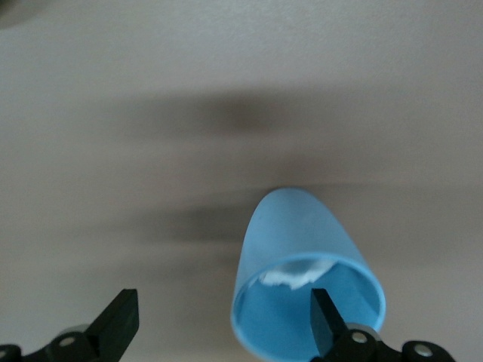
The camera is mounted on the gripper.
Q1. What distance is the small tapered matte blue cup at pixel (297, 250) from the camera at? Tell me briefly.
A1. Roughly 15 cm.

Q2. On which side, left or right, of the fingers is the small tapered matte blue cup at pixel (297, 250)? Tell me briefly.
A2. Going by the photo, right.

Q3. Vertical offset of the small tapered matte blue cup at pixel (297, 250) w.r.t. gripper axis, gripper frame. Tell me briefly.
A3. You need 3 cm up.

